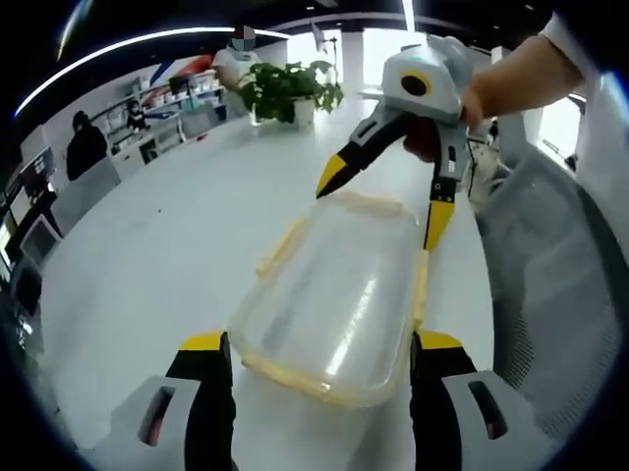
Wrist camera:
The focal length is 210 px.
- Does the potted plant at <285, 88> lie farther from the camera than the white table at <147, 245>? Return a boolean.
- True
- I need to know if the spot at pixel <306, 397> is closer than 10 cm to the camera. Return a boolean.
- False
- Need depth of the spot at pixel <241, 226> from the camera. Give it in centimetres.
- 29.6 cm
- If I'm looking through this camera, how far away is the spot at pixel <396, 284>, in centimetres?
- 19.6 cm
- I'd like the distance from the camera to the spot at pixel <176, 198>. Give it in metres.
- 0.383 m
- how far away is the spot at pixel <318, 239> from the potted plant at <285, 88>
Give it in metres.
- 0.581 m
